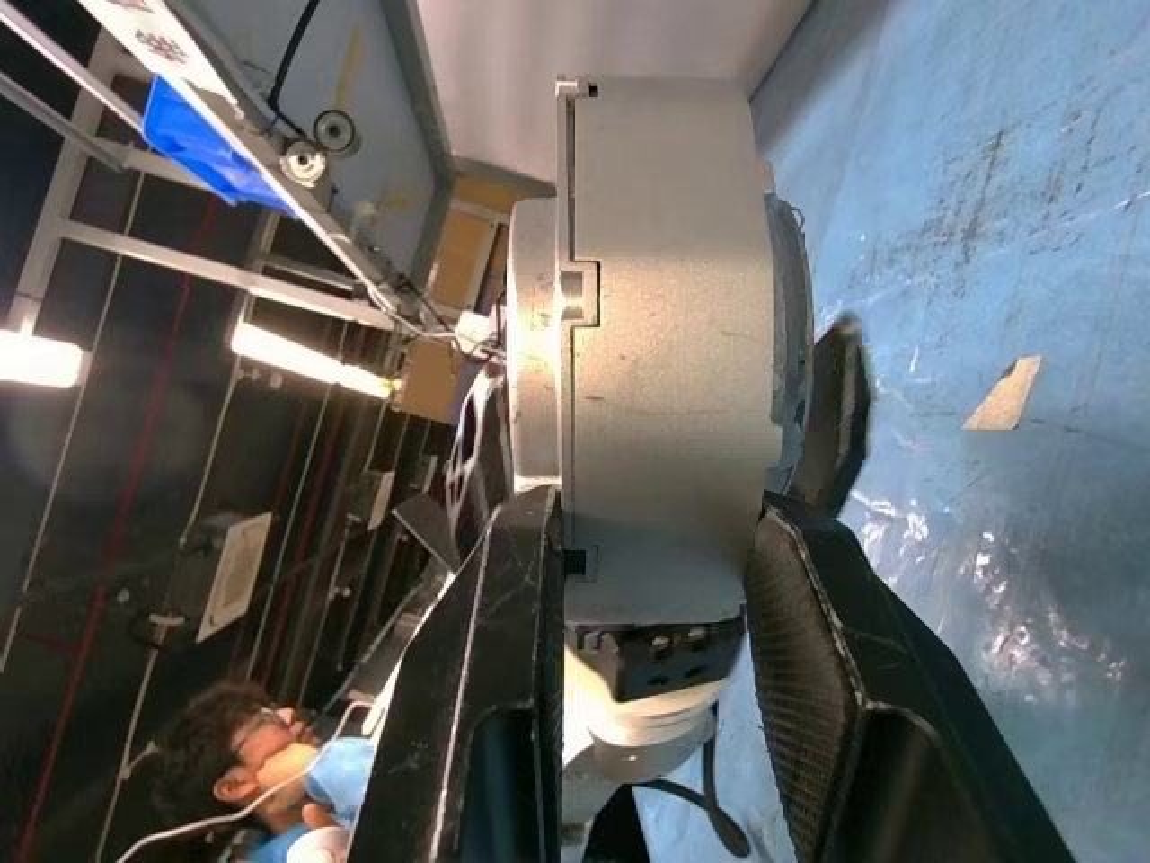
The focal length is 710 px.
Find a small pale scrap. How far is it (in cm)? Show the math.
Location: (999, 412)
Endpoints: (987, 428), (1041, 359)
Span in the image = sqrt((1041 - 987)^2 + (428 - 359)^2) = 88 px
Physical span ≈ 2.7 cm
Depth = focal length * physical span / span in the image = 710 * 2.7 / 88 = 21.8 cm
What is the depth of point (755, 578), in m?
0.09
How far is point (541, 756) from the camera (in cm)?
6.4
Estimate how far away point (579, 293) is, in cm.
8.8
